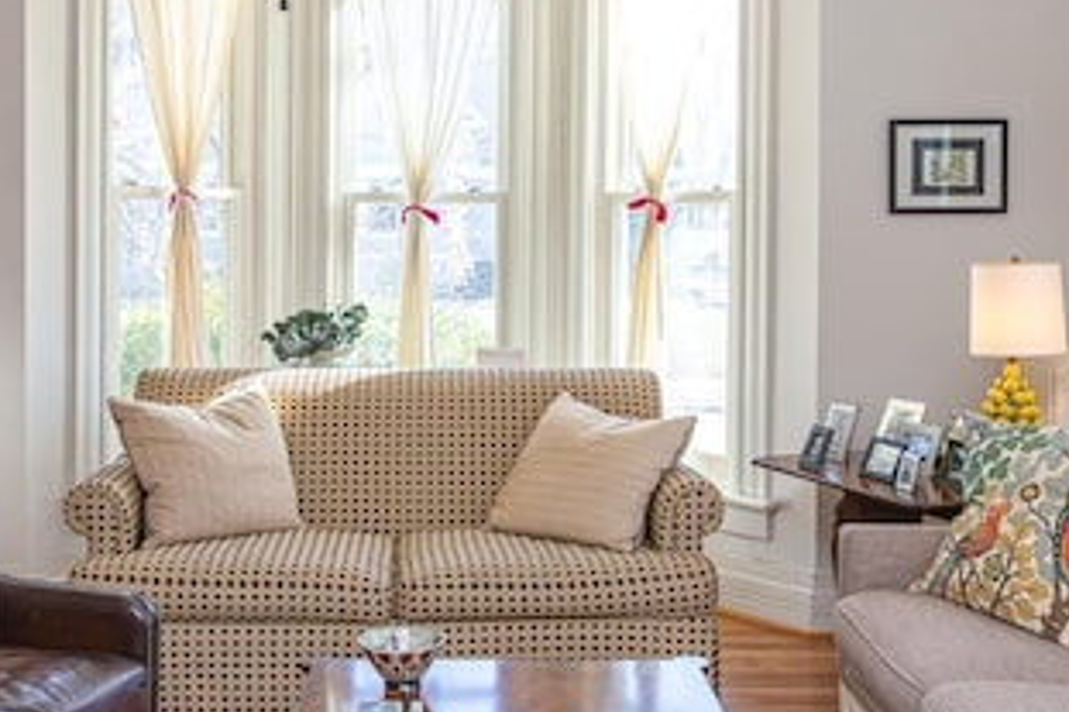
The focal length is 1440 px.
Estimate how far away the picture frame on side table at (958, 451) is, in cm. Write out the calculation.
Endpoints: (973, 411), (942, 479)
Physical size ≈ 20.0 cm
Apparent size = sqrt((973 - 942)^2 + (479 - 411)^2) = 75 px
Depth = focal length * physical size / apparent size = 1440 * 20.0 / 75 = 384.0 cm
